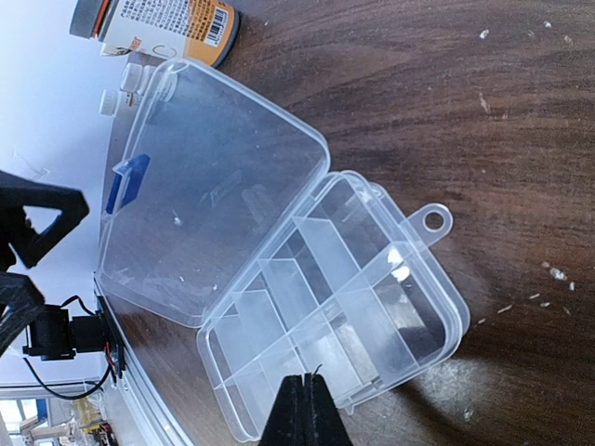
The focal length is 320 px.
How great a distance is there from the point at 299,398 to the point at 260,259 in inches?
2.75

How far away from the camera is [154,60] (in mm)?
345

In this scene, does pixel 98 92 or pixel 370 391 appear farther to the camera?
pixel 98 92

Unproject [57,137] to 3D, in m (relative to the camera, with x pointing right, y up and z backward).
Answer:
(-0.505, 0.173, -0.500)

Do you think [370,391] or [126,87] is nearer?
[370,391]

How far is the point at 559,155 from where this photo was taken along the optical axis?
0.06 metres

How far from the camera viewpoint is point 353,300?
0.10m

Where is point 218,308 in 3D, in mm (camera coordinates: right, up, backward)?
(-45, -47, -160)

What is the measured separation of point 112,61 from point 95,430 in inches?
39.03

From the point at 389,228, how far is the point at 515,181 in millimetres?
42

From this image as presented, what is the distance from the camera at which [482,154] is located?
0.08 metres

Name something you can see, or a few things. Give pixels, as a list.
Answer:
- blue latch (125, 181)

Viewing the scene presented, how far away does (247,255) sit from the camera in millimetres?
143

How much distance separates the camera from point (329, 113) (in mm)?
123

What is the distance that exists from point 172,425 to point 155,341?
0.283ft

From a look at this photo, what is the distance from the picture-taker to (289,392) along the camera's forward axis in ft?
0.26

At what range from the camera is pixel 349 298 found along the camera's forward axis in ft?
0.33

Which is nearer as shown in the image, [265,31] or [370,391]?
[370,391]
